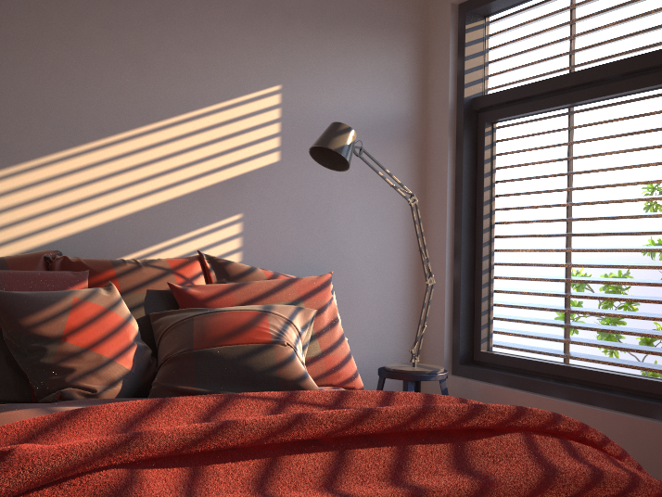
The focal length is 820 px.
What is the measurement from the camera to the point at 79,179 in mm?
3587

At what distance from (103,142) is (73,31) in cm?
50

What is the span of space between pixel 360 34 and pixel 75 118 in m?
1.55

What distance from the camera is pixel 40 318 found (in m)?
2.74

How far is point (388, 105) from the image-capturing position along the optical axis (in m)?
4.37

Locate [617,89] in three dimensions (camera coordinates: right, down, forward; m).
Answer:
(1.20, -0.67, 3.53)

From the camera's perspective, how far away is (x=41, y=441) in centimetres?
189

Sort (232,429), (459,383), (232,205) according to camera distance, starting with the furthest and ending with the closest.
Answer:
(459,383) > (232,205) > (232,429)

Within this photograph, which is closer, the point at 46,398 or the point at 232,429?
the point at 232,429

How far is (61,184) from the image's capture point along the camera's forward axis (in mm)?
3548

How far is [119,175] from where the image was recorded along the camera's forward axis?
3674 mm

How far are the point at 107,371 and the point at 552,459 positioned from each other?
4.81 ft

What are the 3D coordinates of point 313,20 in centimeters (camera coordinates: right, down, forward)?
(-9, -115, 416)

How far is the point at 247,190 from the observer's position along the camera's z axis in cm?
398

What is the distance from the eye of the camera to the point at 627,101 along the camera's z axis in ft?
11.6

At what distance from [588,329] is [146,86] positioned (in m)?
2.27

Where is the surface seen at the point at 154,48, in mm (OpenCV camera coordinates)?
(-812, -919, 3756)

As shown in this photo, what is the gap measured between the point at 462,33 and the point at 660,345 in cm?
190

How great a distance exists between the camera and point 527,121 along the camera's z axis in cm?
407

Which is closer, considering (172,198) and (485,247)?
(172,198)

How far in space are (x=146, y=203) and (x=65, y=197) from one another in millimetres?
364

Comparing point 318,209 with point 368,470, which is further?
point 318,209

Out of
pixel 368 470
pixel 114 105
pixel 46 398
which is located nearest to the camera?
pixel 368 470
